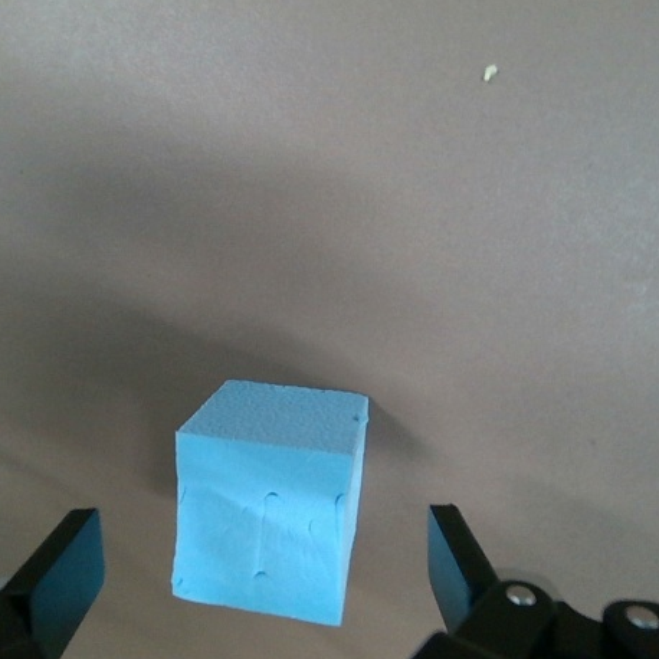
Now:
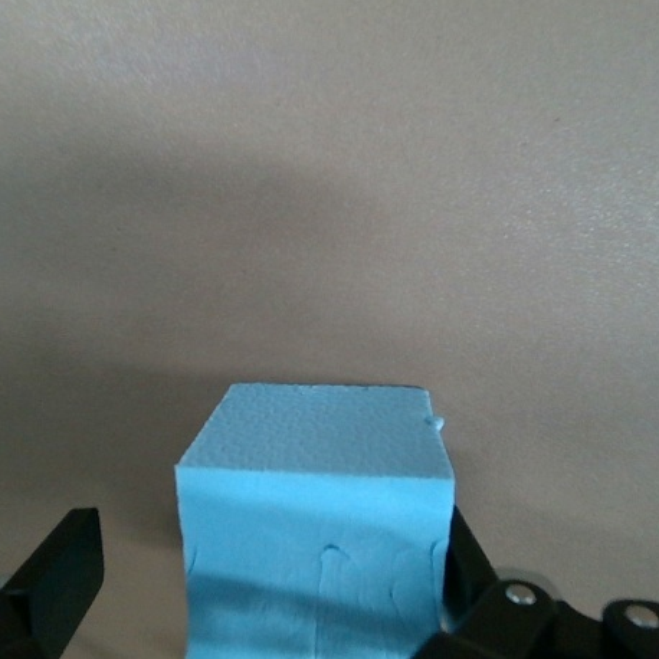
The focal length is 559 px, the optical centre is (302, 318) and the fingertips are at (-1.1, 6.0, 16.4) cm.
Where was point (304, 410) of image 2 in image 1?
[272, 403]
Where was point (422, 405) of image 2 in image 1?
[358, 406]
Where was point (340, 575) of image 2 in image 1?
[278, 513]
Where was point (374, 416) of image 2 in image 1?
[319, 411]
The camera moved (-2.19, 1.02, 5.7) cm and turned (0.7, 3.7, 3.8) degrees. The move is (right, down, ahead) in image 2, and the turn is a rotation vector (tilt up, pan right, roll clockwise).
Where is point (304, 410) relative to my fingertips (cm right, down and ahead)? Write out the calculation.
In image 1: (272, 403)
Lens distortion: small
Corrected for the turn = (272, 403) rotated by (-0.7, -3.7, -3.8) degrees = (242, 413)
Parallax in x = 242 - 304 = -62 px
Pixels from centre = 242 - 302 = -60 px
Depth = (focal length × move right - pixels from centre × move ahead) / parallax = (559 × (-2.19) - (-60) × 5.7) / (-62) = (-1224.21 - (-342)) / (-62) = -882.21 / (-62) = 14.2 cm
Right of the camera = (x - centre x) × depth / focal length = (304 - 302) × 14.2 / 559 = 0.1 cm
Down from the camera = (y - centre y) × depth / focal length = (410 - 318) × 14.2 / 559 = 2.3 cm
Offset = (right, down, depth) - fingertips = (0.1, 2.3, 14.2) - (-1.1, 6.0, 16.4) = (1.2, -3.7, -2.2) cm
Would closing now pinch that exact spot? no
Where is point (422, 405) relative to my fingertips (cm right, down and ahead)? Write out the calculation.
In image 1: (358, 406)
Lens distortion: small
Corrected for the turn = (358, 406) rotated by (-0.7, -3.7, -3.8) degrees = (328, 410)
Parallax in x = 328 - 422 = -94 px
Pixels from centre = 328 - 302 = 26 px
Depth = (focal length × move right - pixels from centre × move ahead) / parallax = (559 × (-2.19) - 26 × 5.7) / (-94) = (-1224.21 - 148.2) / (-94) = -1372.41 / (-94) = 14.6 cm
Right of the camera = (x - centre x) × depth / focal length = (422 - 302) × 14.6 / 559 = 3.1 cm
Down from the camera = (y - centre y) × depth / focal length = (405 - 318) × 14.6 / 559 = 2.3 cm
Offset = (right, down, depth) - fingertips = (3.1, 2.3, 14.6) - (-1.1, 6.0, 16.4) = (4.2, -3.7, -1.8) cm
Would closing now pinch that exact spot? no
